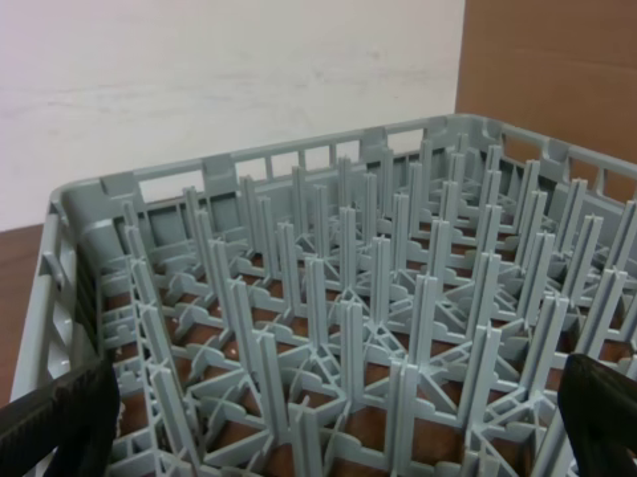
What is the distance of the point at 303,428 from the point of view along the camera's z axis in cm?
21.9

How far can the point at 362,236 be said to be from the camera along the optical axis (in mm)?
443

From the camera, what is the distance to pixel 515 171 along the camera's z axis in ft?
1.610

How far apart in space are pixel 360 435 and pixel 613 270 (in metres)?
0.199

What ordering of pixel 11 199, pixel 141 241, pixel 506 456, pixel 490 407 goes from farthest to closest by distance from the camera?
pixel 11 199 > pixel 141 241 > pixel 490 407 > pixel 506 456

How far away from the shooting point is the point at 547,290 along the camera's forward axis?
1.200 ft

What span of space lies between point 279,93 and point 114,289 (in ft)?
1.102

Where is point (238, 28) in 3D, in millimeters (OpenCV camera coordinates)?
(-99, -261, 536)

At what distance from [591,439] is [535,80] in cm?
56.6

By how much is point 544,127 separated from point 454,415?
42.4 centimetres

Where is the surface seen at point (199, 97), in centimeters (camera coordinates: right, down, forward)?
(-15.0, -18.0, 55.4)

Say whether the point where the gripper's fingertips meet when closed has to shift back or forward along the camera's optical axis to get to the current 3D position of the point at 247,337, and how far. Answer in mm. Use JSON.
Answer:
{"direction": "forward", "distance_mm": 193}

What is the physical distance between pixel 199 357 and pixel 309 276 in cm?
9.9

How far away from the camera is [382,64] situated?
629 mm

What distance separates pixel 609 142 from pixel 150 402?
50.6 cm

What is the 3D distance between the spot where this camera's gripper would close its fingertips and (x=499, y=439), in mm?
207

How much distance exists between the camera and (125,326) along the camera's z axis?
35.2 cm

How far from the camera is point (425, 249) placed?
0.443 metres

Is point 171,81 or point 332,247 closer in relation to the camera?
point 332,247

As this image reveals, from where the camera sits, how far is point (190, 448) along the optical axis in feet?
0.775

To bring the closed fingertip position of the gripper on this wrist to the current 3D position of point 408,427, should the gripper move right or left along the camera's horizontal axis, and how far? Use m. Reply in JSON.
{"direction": "right", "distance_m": 0.042}

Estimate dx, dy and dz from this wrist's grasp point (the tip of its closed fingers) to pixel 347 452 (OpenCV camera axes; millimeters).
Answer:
(12, 89, 153)

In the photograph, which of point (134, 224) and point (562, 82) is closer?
point (134, 224)

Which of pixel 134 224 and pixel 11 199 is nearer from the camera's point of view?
pixel 134 224

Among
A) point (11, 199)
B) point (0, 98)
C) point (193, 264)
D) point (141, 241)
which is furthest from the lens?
point (11, 199)

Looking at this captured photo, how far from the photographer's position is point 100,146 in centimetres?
53.5

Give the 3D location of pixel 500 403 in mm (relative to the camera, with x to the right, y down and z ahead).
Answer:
(117, 106, 268)
